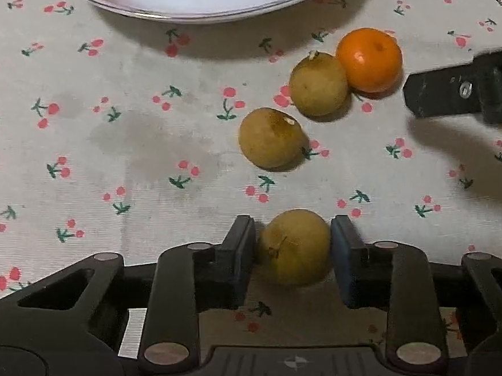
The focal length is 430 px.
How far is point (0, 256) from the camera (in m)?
0.15
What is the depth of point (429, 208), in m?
0.19
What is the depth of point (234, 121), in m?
0.20
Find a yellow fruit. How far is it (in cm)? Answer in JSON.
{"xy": [291, 255], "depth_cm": 14.5}
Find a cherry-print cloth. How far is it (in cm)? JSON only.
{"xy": [21, 128], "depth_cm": 18.0}
